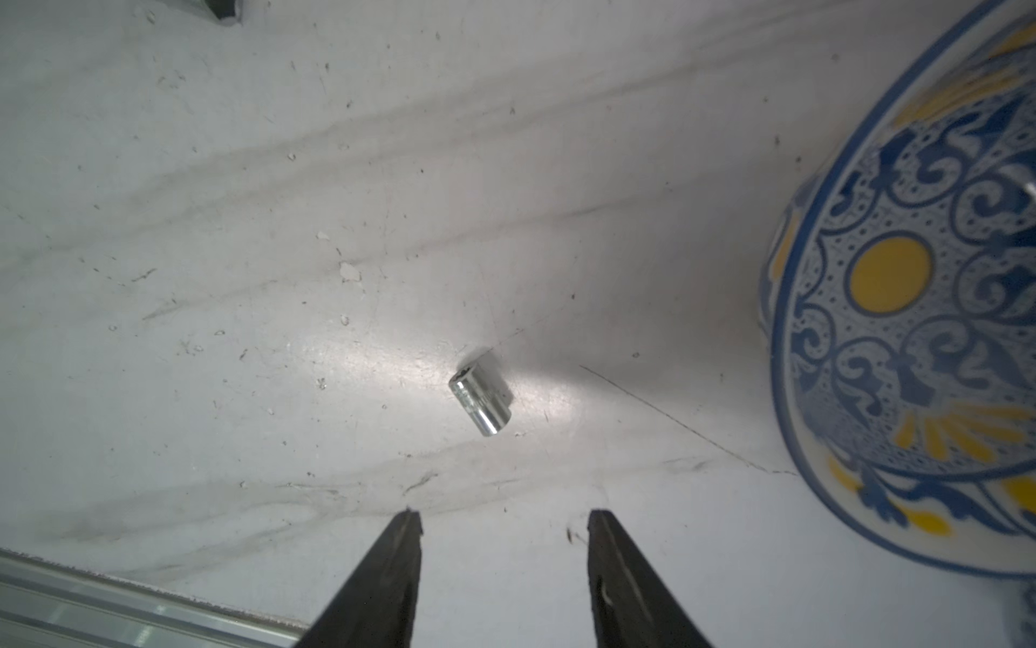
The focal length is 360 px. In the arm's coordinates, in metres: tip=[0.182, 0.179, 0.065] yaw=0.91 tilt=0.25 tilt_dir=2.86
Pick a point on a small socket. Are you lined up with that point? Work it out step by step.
Small socket: pixel (482, 400)
Spot straight below the gripper: (521, 423)
Gap right in the image ≈ -0.015 m
Gap up in the image ≈ 0.013 m
Image right, in the arm's axes = (cos(yaw), sin(yaw)) = (cos(0.91), sin(0.91)) = (0.614, 0.790)
Image up, in the arm's axes = (-sin(yaw), cos(yaw)) = (-0.790, 0.614)
Move = gap right × image right + gap up × image up = -0.015 × (0.614, 0.790) + 0.013 × (-0.790, 0.614) = (-0.019, -0.004) m
Goal = tip + move = (0.182, 0.179) + (-0.019, -0.004) = (0.163, 0.175) m
Length of the move = √((-0.019)² + (-0.004)²) = 0.019 m
Lined up (within 0.02 m)? 0.019 < 0.02, so yes
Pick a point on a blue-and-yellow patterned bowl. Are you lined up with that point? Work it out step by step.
Blue-and-yellow patterned bowl: pixel (907, 313)
Spot straight below the gripper: (521, 423)
Gap right in the image ≈ 0.125 m
Gap up in the image ≈ 0.048 m
Image right, in the arm's axes = (cos(yaw), sin(yaw)) = (cos(0.91), sin(0.91)) = (0.614, 0.790)
Image up, in the arm's axes = (-sin(yaw), cos(yaw)) = (-0.790, 0.614)
Move = gap right × image right + gap up × image up = 0.125 × (0.614, 0.790) + 0.048 × (-0.790, 0.614) = (0.039, 0.128) m
Goal = tip + move = (0.182, 0.179) + (0.039, 0.128) = (0.221, 0.307) m
Length of the move = √(0.039² + 0.128²) = 0.134 m
Lined up (within 0.02 m)? 0.134 ≥ 0.02, so no
